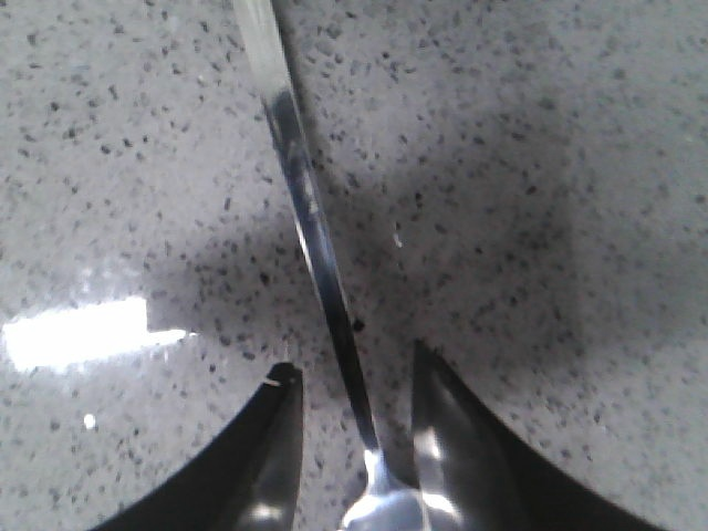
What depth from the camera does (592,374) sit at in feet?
0.481

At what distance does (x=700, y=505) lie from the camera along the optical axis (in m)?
0.155

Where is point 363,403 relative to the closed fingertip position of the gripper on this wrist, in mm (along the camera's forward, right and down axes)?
(28, 0, 8)

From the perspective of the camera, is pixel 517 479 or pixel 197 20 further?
pixel 197 20

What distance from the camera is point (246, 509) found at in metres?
0.066

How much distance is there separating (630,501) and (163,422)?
0.426ft

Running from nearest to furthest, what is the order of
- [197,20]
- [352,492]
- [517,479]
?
[517,479], [197,20], [352,492]

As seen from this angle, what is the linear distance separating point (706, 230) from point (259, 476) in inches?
5.07

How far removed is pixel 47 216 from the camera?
0.132 m

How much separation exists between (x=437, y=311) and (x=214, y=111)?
2.93 inches

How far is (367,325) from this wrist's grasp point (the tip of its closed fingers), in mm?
27

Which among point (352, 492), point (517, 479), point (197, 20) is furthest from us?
point (352, 492)

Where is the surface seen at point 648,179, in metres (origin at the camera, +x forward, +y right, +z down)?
(0.138, 0.075, -0.018)

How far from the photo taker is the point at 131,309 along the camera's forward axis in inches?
5.39

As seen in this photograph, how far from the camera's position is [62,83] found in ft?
0.417

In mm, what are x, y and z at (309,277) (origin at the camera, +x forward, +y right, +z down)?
(138, -11, 6)

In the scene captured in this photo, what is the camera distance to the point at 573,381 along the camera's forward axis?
0.147 metres

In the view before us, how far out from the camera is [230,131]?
131 millimetres

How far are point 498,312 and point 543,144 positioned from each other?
44 mm

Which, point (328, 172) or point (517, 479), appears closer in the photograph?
point (517, 479)

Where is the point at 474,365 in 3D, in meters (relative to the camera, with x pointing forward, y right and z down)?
(0.144, 0.033, 0.030)

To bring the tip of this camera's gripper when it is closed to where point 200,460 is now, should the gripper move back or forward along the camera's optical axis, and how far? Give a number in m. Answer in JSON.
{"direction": "back", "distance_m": 0.039}

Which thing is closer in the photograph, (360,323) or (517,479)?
(517,479)

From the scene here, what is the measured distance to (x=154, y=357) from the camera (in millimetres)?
139

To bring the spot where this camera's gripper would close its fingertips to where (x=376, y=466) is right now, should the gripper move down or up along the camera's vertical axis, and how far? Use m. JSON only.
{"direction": "down", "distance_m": 0.026}

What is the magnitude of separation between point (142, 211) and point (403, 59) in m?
0.073

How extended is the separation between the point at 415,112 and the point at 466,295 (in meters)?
0.048
